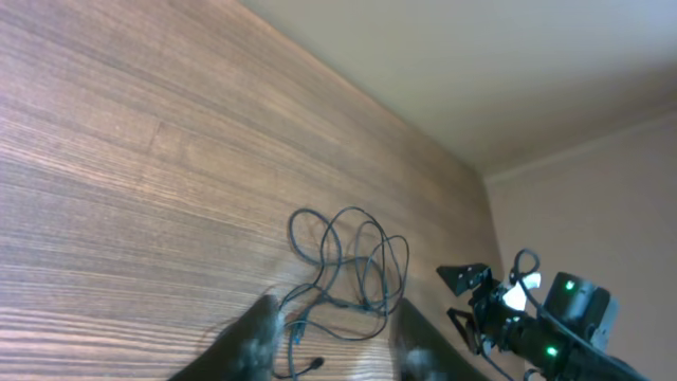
Input: Report the depth value at pixel <372, 315>. [millimetres] Roughly is fine. Just the number.
Output: 543
Input: Report the depth value at pixel <68, 227>. [millimetres] Roughly is fine. Just the number.
Output: 307
Input: Report the depth value at pixel <449, 16>. [millimetres] Roughly is fine. Just the number.
Output: 598
Input: Report the depth value at pixel <91, 23>. [millimetres] Roughly is fine. Just the number.
Output: 383
Input: Report the depth value at pixel <156, 86>. [millimetres] Roughly is fine. Just the number.
Output: 413
Input: Report the depth value at pixel <213, 119>. [millimetres] Roughly is fine. Just the number.
Output: 454
